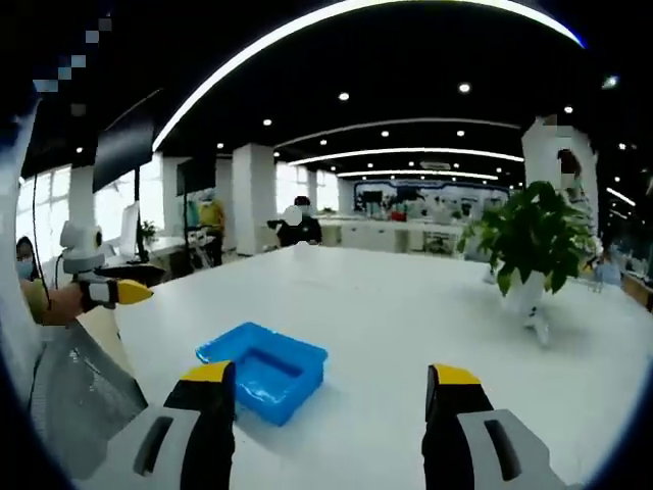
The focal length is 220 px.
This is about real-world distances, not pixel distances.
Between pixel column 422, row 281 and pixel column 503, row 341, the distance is 393 millimetres.
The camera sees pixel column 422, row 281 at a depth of 674 millimetres.
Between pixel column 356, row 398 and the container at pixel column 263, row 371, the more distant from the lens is the container at pixel column 263, row 371.
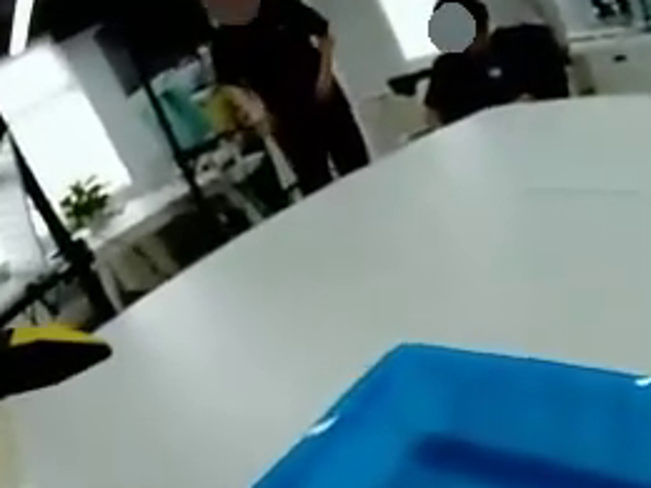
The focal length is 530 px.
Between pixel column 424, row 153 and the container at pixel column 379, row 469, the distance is 787 millimetres.
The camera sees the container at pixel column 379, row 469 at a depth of 222 millimetres.
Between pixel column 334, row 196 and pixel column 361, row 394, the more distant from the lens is pixel column 334, row 196.
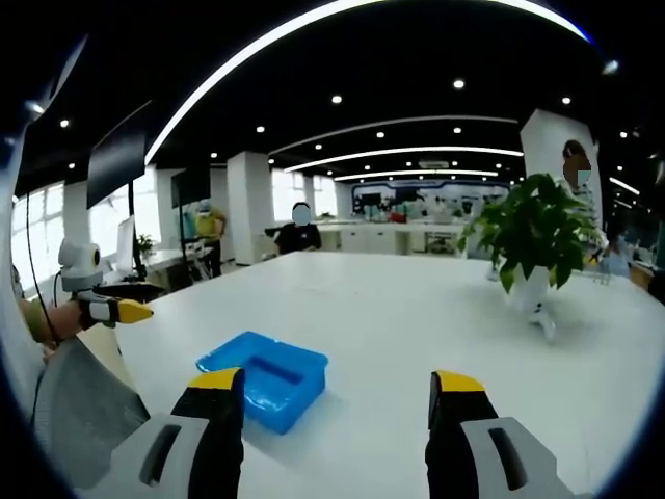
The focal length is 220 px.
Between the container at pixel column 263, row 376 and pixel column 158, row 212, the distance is 4442 millimetres.
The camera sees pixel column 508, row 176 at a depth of 3923 millimetres.
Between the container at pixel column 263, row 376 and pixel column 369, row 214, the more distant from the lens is pixel column 369, row 214.
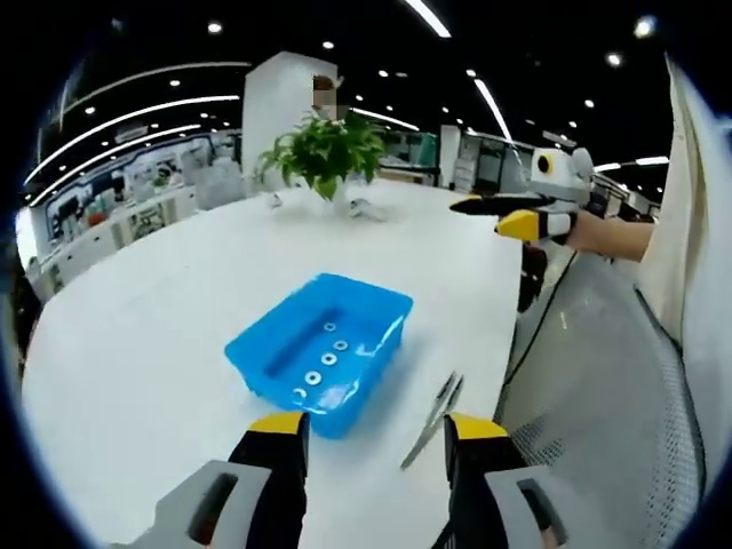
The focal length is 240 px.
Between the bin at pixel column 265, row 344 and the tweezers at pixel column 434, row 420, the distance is 179 millimetres.
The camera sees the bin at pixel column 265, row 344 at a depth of 219 millimetres.
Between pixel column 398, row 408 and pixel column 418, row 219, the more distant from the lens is pixel column 418, row 219.
